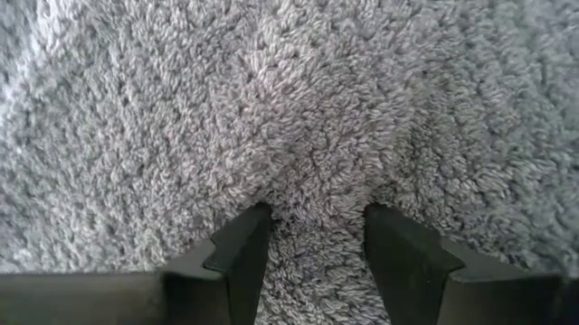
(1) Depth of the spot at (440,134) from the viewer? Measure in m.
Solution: 0.097 m
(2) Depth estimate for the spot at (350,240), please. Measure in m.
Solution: 0.105 m
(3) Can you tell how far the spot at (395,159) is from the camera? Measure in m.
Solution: 0.100 m
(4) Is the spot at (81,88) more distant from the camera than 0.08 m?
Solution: yes
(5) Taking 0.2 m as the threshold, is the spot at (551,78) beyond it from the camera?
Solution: no
